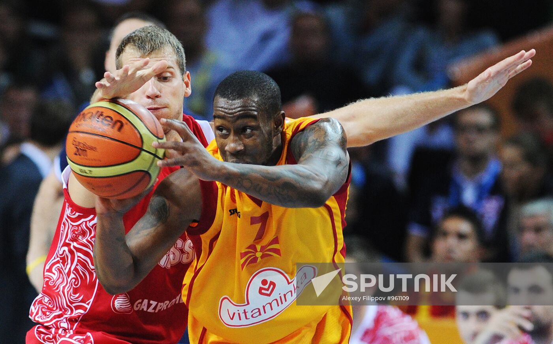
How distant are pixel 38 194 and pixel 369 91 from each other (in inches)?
297

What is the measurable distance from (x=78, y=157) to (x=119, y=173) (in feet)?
0.68

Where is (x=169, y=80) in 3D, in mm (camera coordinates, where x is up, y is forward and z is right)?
(453, 7687, -531)

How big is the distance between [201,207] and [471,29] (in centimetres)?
1170

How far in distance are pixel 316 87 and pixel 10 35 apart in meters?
4.07

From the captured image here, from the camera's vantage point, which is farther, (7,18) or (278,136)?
(7,18)

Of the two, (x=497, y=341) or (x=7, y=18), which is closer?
(x=497, y=341)

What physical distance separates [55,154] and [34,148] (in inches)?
7.6

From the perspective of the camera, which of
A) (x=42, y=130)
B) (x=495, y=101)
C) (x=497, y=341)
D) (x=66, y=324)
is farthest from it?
(x=495, y=101)

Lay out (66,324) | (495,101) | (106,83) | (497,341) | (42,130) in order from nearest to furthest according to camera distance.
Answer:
1. (106,83)
2. (66,324)
3. (497,341)
4. (42,130)
5. (495,101)

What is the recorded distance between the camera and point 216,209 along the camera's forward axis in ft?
23.1

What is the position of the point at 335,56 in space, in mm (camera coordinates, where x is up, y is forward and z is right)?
(1367, 18344, 700)

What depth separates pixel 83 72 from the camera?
58.0 feet

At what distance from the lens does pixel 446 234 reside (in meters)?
13.1

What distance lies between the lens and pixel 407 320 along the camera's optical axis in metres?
11.0

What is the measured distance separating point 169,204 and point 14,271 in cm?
720

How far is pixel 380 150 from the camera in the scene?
17.4m

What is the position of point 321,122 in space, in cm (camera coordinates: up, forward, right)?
(23, 710, 21)

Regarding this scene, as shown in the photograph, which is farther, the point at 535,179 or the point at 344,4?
the point at 344,4

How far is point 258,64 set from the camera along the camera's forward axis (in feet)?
59.3

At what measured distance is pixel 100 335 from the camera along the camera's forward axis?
25.0 ft

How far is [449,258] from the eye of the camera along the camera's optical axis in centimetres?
1288

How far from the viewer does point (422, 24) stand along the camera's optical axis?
18.5 metres
